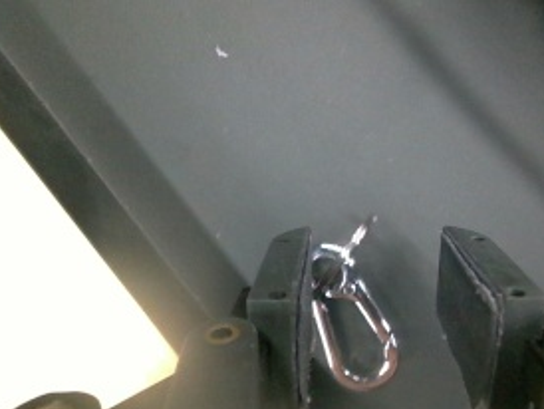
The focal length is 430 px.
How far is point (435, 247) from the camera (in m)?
0.139
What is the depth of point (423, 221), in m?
0.139
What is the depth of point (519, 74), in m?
0.138
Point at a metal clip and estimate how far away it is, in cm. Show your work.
Pixel: (338, 282)
Edges: (341, 248), (364, 389)
Size in the image = √((364 − 341)² + (389 − 248)²) = 143 px
Physical size ≈ 4.6 cm
Distance = focal length × physical size / size in the image = 430 × 4.6 / 143 = 13.8 cm
